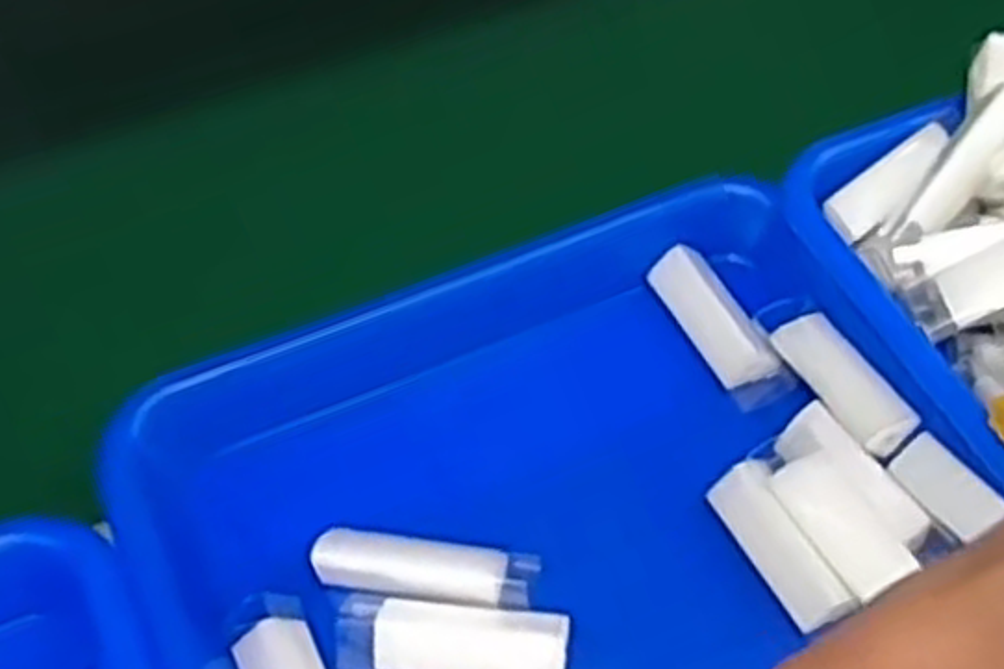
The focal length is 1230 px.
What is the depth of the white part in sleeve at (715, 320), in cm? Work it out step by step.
Edge pixels: (664, 252), (762, 387)
Physical size ≈ 5.9 cm
Size in pixels = sqrt((762 - 664)^2 + (387 - 252)^2) = 167 px
Depth = focal length * physical size / size in pixels = 1230 * 5.9 / 167 = 43.5 cm
